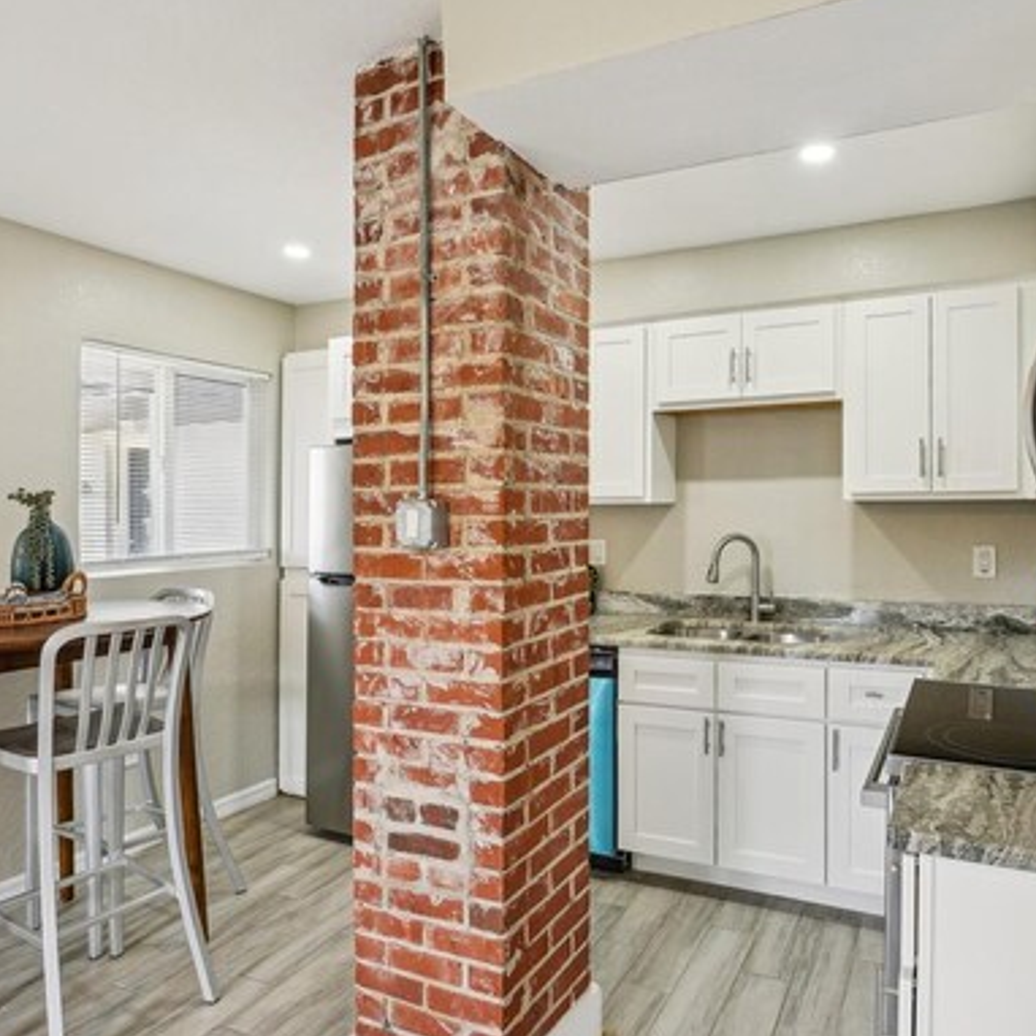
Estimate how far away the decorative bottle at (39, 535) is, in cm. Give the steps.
Opposite edges: (41, 489), (43, 593)
Physical size ≈ 33.8 cm
Apparent size = √((43 − 41)² + (593 − 489)²) = 104 px
Focal length ≈ 800 px
Depth = focal length × physical size ÷ apparent size = 800 × 33.8 ÷ 104 = 260.0 cm
